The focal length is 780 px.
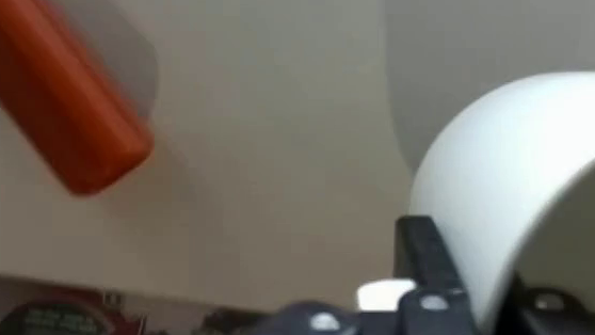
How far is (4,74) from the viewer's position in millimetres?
221

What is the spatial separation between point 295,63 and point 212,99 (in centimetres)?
2.9

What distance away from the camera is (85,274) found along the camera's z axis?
26.7 centimetres

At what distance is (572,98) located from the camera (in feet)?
0.499

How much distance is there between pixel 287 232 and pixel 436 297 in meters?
0.135

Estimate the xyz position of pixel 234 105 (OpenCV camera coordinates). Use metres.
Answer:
(-0.021, -0.020, 0.255)

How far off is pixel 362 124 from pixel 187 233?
69mm

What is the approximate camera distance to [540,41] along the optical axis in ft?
0.824

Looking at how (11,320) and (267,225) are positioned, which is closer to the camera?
(267,225)

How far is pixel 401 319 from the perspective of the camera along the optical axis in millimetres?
123

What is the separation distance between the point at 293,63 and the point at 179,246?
0.072 m

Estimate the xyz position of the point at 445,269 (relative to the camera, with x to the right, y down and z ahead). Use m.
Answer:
(0.027, 0.018, 0.141)

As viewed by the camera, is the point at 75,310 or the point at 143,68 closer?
the point at 143,68

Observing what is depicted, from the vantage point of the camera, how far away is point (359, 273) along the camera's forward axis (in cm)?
26.4

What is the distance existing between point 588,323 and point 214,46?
0.534 ft

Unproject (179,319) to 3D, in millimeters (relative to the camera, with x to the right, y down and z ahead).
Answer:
(-65, 84, 430)

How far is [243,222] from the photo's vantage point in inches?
10.29

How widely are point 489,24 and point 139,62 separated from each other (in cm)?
11.3

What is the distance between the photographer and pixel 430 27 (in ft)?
0.825

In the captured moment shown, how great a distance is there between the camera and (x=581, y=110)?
0.470 ft

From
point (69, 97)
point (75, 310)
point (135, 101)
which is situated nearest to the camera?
point (69, 97)

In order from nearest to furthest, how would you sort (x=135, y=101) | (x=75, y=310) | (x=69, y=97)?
(x=69, y=97) < (x=135, y=101) < (x=75, y=310)
